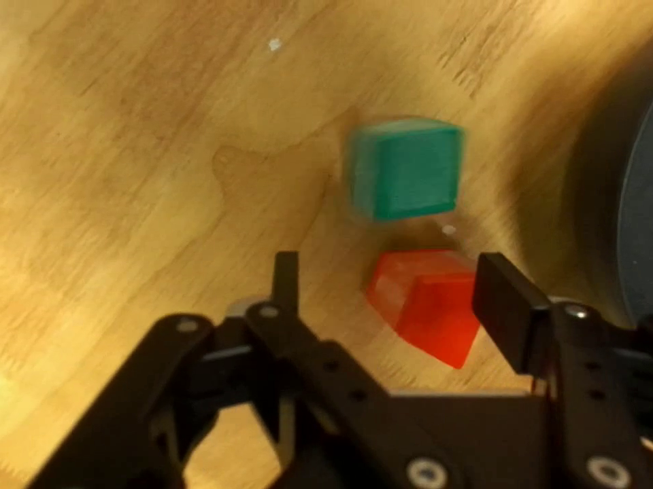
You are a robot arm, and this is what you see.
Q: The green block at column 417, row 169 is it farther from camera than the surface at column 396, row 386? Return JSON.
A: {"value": false}
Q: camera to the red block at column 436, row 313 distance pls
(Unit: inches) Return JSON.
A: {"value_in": 7.1}
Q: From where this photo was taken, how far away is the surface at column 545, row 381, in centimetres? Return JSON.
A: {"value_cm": 10.3}
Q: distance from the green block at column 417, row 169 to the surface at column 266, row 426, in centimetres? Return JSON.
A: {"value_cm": 9.9}
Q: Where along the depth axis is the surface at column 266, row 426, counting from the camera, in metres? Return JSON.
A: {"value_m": 0.117}
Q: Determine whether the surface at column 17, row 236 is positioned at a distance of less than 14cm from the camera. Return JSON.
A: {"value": false}
